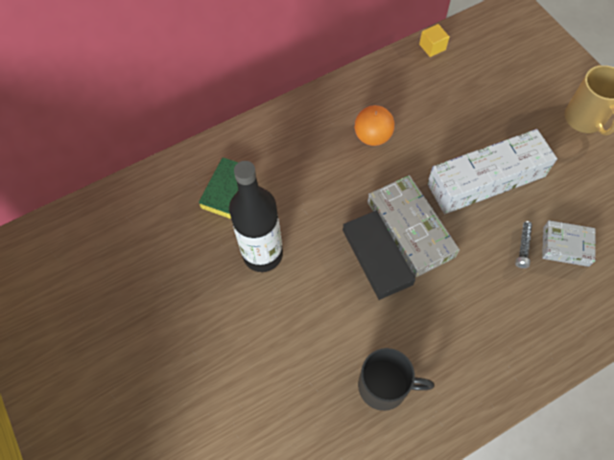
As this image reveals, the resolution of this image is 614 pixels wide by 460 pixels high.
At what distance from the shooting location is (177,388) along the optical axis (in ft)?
3.35

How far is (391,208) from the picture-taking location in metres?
1.12

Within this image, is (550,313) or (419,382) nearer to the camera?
(419,382)

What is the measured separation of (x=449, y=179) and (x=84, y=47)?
0.76m

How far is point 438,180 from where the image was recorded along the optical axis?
3.672 ft

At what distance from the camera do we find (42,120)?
4.230 ft

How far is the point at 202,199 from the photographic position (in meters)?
1.15

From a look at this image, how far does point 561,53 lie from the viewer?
4.316 feet

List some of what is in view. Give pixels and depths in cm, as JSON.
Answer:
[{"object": "bottle", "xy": [255, 220], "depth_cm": 93.1}, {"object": "box", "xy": [413, 225], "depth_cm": 110.1}, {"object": "bolt", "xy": [525, 246], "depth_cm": 110.0}, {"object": "mug", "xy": [389, 379], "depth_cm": 101.7}]

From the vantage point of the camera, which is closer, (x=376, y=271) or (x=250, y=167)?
(x=250, y=167)

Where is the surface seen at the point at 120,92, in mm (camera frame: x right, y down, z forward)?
(-414, -306, 1339)

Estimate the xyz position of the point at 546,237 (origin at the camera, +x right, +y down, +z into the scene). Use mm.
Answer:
(439, 13, 1107)

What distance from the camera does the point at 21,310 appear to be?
3.565 ft

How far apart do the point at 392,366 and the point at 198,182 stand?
0.52m

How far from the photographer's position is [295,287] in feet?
3.59

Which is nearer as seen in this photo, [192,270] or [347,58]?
[192,270]

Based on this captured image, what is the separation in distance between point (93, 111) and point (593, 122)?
1.05m

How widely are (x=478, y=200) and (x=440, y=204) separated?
0.243 feet
